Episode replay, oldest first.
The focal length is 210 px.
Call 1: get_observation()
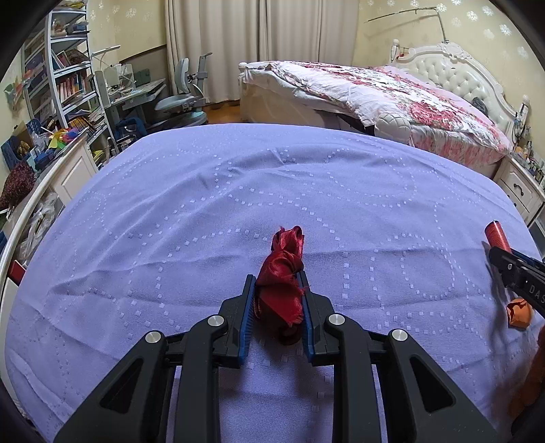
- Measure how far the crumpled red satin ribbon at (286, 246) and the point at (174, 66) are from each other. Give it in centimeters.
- 267.6cm
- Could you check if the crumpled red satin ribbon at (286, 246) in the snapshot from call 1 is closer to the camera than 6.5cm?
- no
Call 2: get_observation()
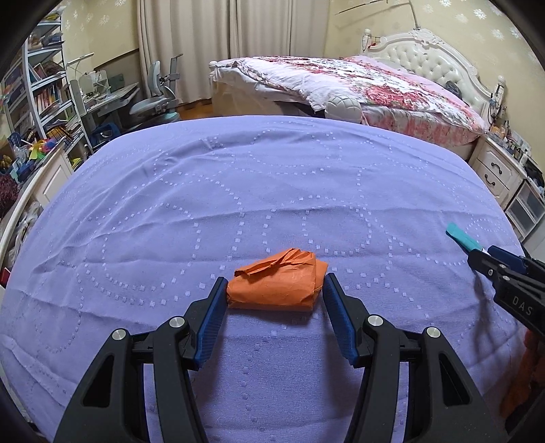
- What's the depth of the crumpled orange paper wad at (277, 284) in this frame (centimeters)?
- 10.9cm
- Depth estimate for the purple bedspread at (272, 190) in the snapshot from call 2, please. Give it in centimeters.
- 19.0cm
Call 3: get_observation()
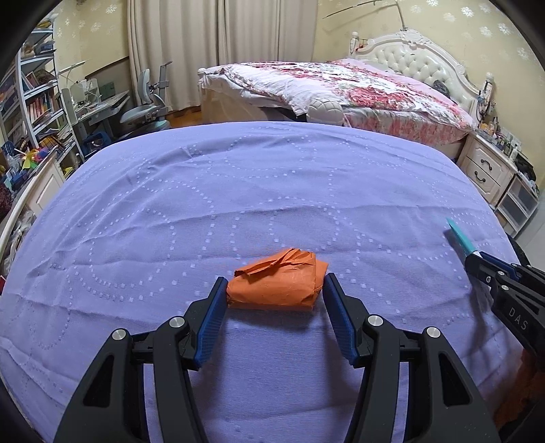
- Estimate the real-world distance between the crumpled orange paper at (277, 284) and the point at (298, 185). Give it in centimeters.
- 12.6cm
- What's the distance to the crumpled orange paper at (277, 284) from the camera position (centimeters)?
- 10.9cm
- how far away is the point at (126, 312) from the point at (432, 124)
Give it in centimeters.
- 122.8cm
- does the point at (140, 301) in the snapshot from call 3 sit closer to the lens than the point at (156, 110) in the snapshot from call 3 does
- yes
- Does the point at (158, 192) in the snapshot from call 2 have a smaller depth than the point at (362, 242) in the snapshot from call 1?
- no
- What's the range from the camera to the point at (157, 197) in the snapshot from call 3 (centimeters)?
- 19.5cm
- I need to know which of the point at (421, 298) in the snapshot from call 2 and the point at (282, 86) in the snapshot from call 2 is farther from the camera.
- the point at (282, 86) in the snapshot from call 2
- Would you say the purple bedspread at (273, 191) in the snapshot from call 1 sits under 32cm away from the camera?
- yes
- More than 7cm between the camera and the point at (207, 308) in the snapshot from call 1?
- yes
